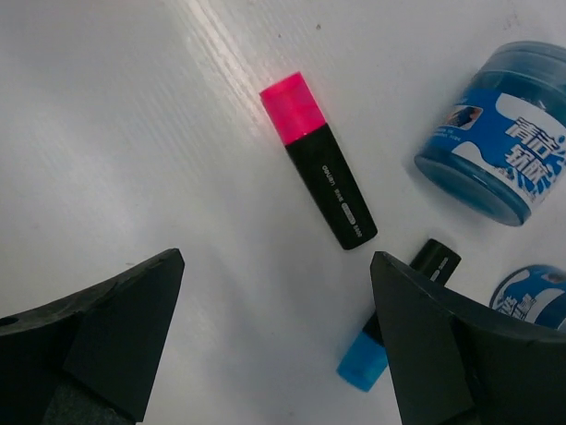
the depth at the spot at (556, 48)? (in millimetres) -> 159
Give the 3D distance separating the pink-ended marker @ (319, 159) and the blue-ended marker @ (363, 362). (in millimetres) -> 129
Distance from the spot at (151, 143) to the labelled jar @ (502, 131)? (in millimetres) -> 182
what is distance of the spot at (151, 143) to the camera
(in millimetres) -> 211
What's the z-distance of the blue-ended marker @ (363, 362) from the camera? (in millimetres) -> 225
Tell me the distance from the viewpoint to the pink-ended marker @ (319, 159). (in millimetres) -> 201
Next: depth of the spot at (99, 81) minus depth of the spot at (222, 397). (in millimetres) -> -36
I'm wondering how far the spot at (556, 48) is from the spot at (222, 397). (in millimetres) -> 267
